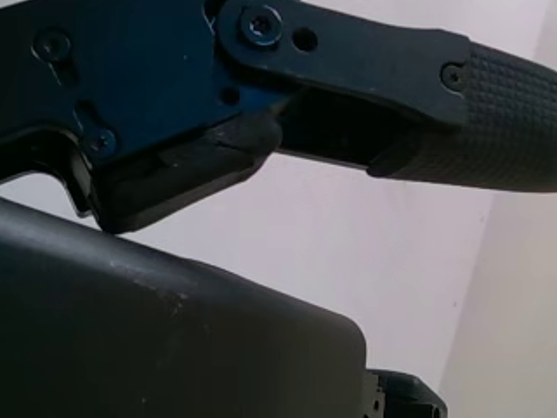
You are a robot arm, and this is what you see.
How much farther from the camera is the point at (299,222) than the point at (150,13)? Reply in plain English.
The depth gap between the point at (150,13) and the farther point at (299,222) is 11.2 inches.
How much farther from the camera is the point at (474,209) than the point at (150,179)? Reply in plain English.
The depth gap between the point at (150,179) and the farther point at (474,209) is 19.4 inches.
How far is the point at (172,373) from where the picture was taken? Reply in plain English.
The photo places the point at (172,373) at a depth of 2.8 inches.
Work out how far the point at (453,97) is from the camera's viewpoint. Reply in plain English.
From the viewpoint of this photo, the point at (453,97) is 3.8 inches away.
Find the distance between the point at (226,30) and the camera. Reply in plain English.
The distance from the camera to the point at (226,30) is 3.4 inches.
